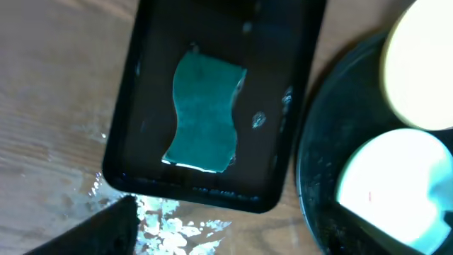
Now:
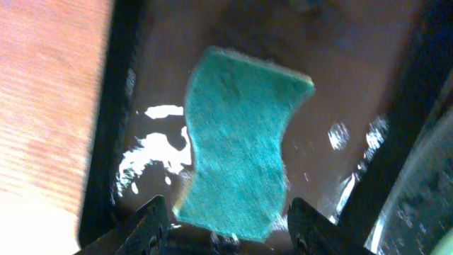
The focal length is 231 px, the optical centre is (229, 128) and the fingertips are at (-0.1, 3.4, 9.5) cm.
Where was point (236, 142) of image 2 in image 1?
[204, 107]
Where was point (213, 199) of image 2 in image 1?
[189, 144]
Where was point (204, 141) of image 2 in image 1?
[184, 107]
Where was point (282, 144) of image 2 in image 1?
[232, 111]
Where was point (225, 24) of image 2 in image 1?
[197, 38]
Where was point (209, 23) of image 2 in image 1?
[188, 37]
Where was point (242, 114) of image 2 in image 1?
[207, 89]
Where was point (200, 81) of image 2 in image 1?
[182, 70]
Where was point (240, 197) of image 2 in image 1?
[207, 142]
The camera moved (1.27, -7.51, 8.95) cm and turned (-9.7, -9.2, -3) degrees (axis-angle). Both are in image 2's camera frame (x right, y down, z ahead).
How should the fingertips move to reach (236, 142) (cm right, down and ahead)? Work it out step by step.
Same point in image 1: (204, 107)
Lens distortion: small
Without the rotation = (204, 107) rotated by (9.7, 9.2, 3) degrees = (243, 66)
Disparity in y = 66 - 142 = -76 px
Pixels from centre = 66 - 128 = -62 px
Depth = (focal length * move down - pixels from centre * move ahead) / disparity = (231 * (-7.51) - (-62) * 8.95) / (-76) = (-1734.81 - (-554.9)) / (-76) = -1179.91 / (-76) = 15.5 cm
Right of the camera = (x - centre x) * depth / focal length = (236 - 229) * 15.5 / 231 = 0.5 cm
Down from the camera = (y - centre y) * depth / focal length = (142 - 128) * 15.5 / 231 = 0.9 cm
From the fingertips = (right, down, depth) - fingertips = (0.5, 0.9, 15.5) - (-0.1, 3.4, 9.5) = (0.6, -2.5, 6.0) cm
If I closed now, would that point be between the fingertips? no
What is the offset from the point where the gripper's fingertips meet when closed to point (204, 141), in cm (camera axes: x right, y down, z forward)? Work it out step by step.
Same point in image 1: (184, 107)
Lens distortion: small
Without the rotation = (184, 107) rotated by (9.7, 9.2, 3) degrees = (223, 66)
Disparity in y = 66 - 141 = -75 px
Pixels from centre = 66 - 128 = -62 px
Depth = (focal length * move down - pixels from centre * move ahead) / disparity = (231 * (-7.51) - (-62) * 8.95) / (-75) = (-1734.81 - (-554.9)) / (-75) = -1179.91 / (-75) = 15.7 cm
Right of the camera = (x - centre x) * depth / focal length = (204 - 229) * 15.7 / 231 = -1.7 cm
Down from the camera = (y - centre y) * depth / focal length = (141 - 128) * 15.7 / 231 = 0.9 cm
From the fingertips = (right, down, depth) - fingertips = (-1.7, 0.9, 15.7) - (-0.1, 3.4, 9.5) = (-1.6, -2.5, 6.2) cm
If I closed now, would that point be between the fingertips? no
